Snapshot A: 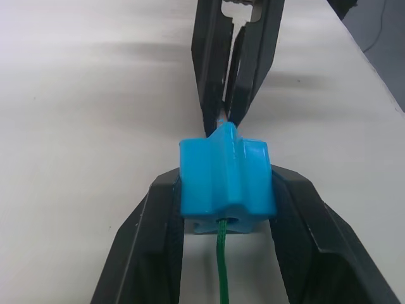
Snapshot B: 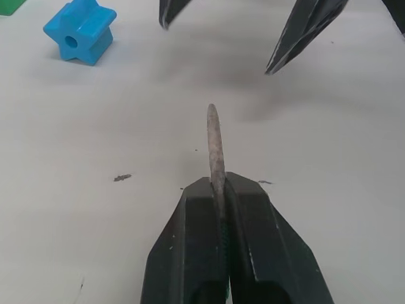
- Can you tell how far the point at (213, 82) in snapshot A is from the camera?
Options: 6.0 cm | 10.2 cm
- 10.2 cm
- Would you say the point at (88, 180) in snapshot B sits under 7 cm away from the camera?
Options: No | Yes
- No
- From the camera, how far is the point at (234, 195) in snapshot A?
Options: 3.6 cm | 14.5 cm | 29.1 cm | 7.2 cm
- 7.2 cm
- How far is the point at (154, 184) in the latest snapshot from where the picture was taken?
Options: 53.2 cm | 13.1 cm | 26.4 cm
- 13.1 cm
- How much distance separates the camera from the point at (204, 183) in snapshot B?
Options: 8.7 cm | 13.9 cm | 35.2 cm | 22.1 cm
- 8.7 cm
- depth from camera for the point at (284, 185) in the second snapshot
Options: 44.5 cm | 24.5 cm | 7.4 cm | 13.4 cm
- 13.4 cm
